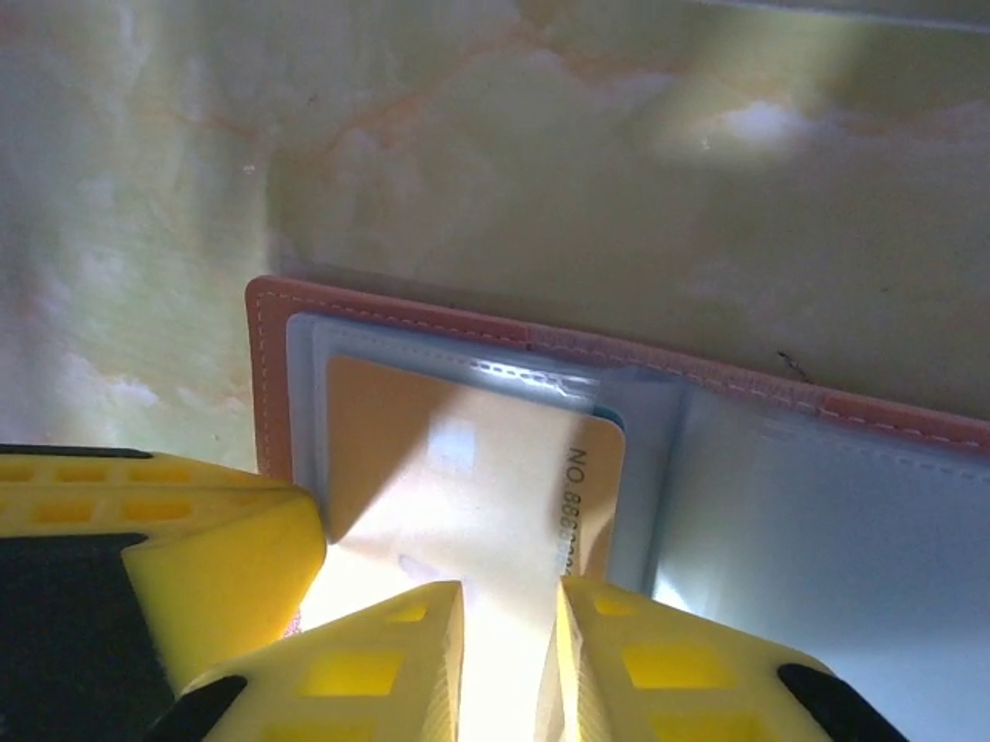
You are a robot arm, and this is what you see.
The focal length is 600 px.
In the horizontal range covered by the tan card seen at (480, 487) and the wallet seen at (809, 517), is the tan card seen at (480, 487) at the right or left end?
Left.
Would panning the wrist camera slightly right bring the wallet seen at (809, 517) nearer the image centre?
Yes.
